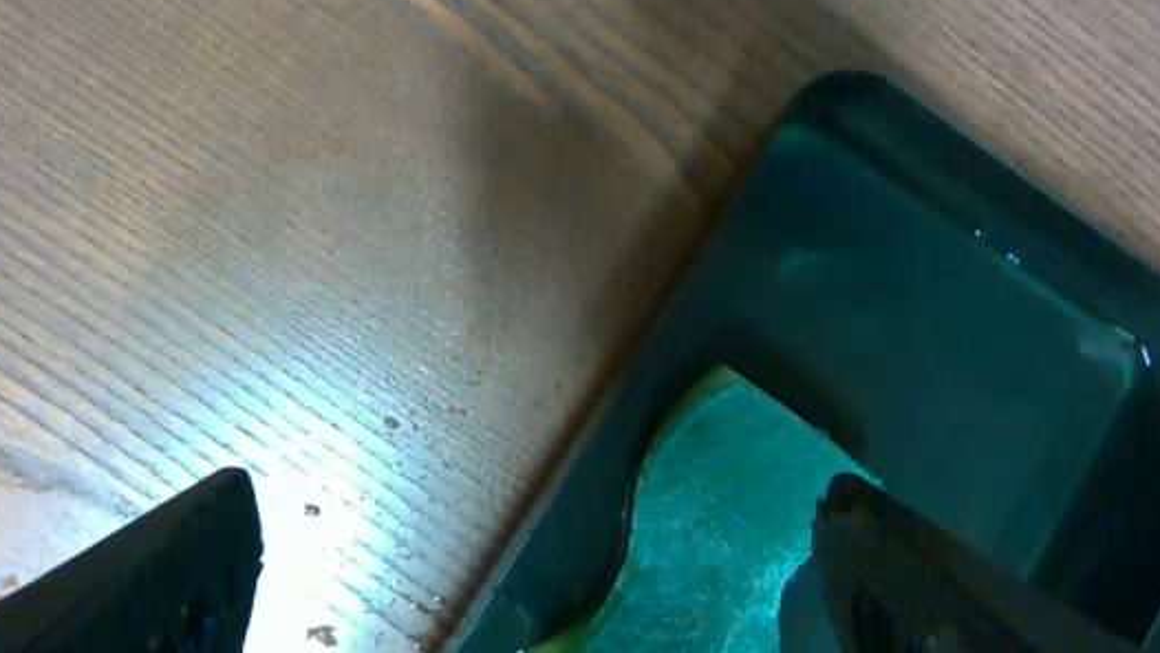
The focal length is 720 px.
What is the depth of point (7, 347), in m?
0.228
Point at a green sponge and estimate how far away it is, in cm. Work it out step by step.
Position in the image: (742, 466)
Endpoints: (633, 511), (779, 594)
Size in the image = sqrt((779 - 633)**2 + (594 - 511)**2) = 168 px
True size ~ 5.3 cm
Depth = focal length * true size / size in the image = 720 * 5.3 / 168 = 22.7 cm
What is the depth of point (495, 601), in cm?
23.8
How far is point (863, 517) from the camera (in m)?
0.083
